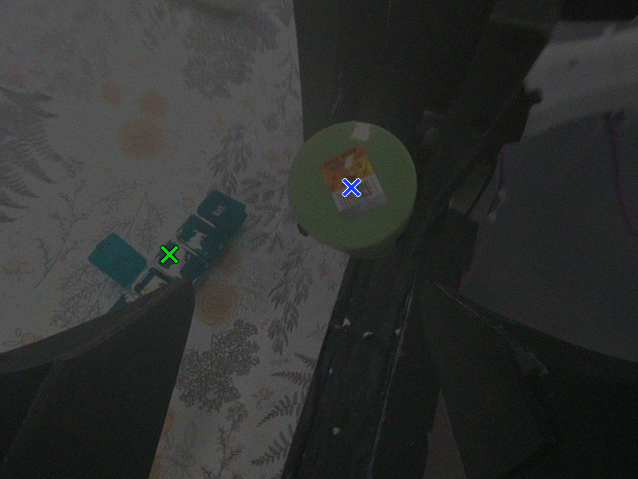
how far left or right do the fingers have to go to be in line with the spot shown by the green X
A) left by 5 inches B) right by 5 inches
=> A
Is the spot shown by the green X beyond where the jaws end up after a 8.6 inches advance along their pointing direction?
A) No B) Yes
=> A
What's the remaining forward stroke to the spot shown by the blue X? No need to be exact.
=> 1 inch
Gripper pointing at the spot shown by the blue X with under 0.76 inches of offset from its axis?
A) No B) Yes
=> A
